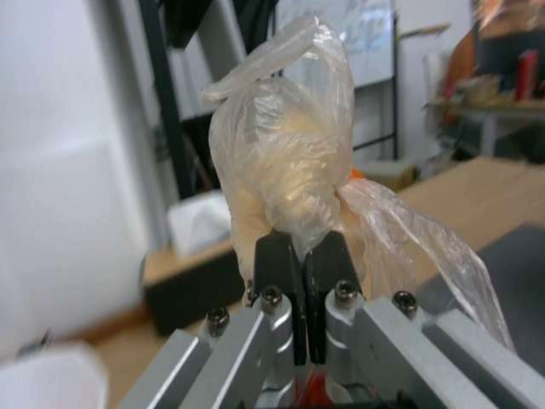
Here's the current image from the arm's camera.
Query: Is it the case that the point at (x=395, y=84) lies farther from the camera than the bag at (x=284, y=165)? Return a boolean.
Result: true
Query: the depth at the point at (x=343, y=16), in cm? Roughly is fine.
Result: 240
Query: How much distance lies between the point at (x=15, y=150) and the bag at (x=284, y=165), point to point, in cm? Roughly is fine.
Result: 45
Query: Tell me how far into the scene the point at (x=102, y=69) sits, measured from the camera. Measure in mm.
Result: 413
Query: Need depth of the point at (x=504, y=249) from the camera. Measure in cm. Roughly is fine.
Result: 44
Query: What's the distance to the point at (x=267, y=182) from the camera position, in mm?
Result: 140
